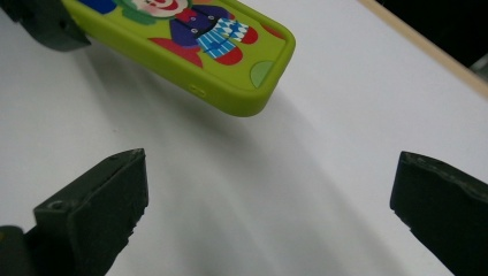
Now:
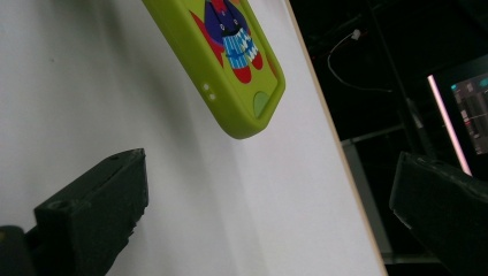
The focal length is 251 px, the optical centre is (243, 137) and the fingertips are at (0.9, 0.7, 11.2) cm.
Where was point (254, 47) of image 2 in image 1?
[242, 26]
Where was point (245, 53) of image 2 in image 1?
[230, 37]
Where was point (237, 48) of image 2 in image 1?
[218, 39]
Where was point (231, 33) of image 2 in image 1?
[207, 30]
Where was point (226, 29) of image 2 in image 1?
[199, 30]
